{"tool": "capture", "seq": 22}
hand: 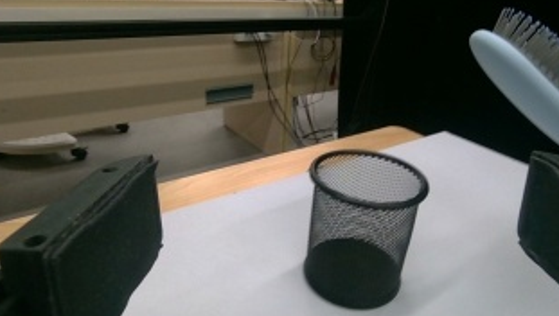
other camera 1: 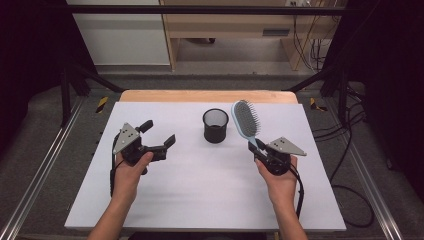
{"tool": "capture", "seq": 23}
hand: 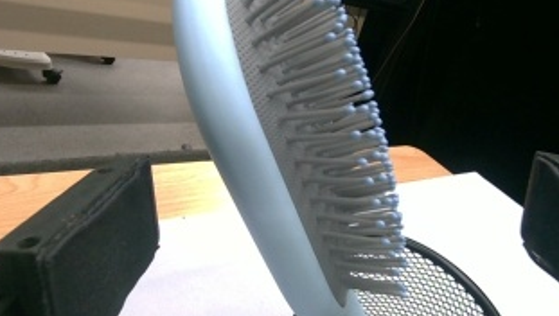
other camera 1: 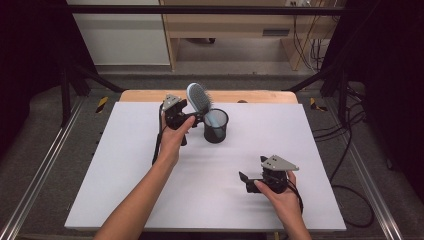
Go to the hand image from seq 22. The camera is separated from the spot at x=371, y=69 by 1.44 m.
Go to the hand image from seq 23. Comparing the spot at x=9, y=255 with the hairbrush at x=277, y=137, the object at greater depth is the hairbrush at x=277, y=137.
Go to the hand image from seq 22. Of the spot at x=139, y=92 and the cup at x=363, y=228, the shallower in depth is the cup at x=363, y=228.
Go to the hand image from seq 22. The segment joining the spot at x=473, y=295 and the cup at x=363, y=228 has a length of 0.13 m.
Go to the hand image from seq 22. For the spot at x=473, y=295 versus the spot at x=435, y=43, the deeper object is the spot at x=435, y=43.
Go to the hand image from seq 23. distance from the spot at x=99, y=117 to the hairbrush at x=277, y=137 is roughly 1.58 m
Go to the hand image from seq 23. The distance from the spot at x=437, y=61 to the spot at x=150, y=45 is 0.99 m.
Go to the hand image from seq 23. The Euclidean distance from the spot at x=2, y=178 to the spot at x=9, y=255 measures 0.32 m.
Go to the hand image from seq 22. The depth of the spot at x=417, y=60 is 1.54 m.
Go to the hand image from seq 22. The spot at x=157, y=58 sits 1.37 m from the camera.
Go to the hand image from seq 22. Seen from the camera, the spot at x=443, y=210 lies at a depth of 0.43 m.
